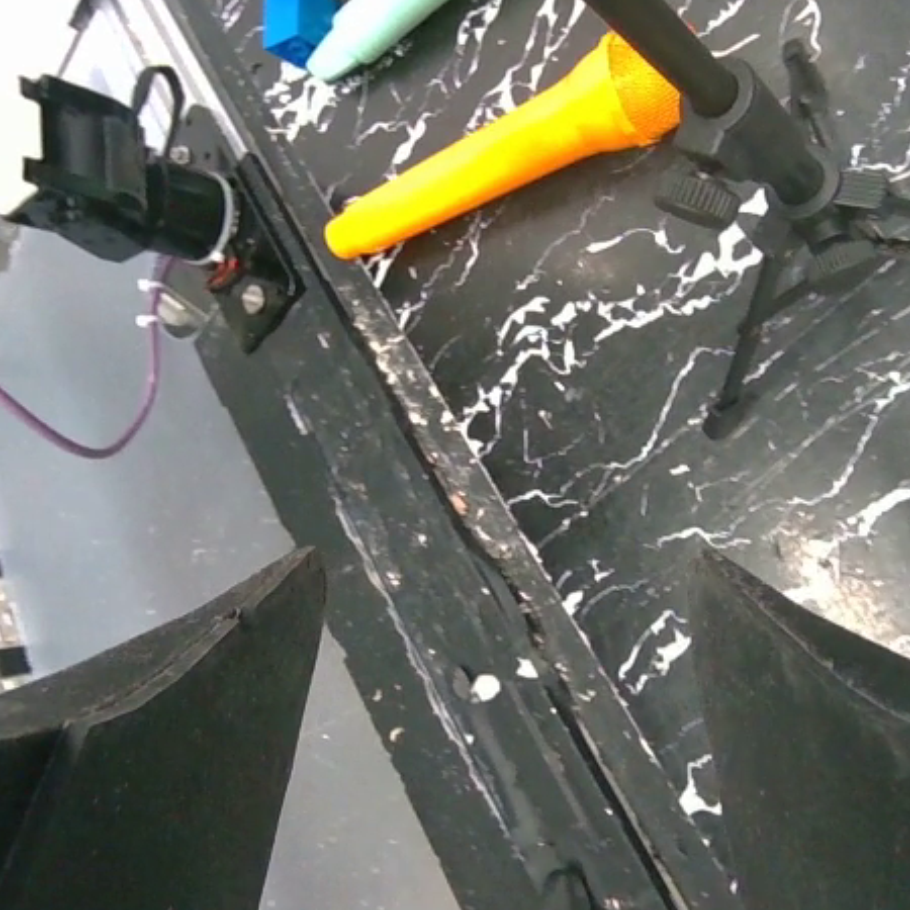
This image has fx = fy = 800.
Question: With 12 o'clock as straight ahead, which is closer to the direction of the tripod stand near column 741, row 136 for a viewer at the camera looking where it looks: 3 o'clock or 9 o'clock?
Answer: 3 o'clock

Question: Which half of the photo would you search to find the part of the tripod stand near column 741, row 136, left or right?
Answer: right

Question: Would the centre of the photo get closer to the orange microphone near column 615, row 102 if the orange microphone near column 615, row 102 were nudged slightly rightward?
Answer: no

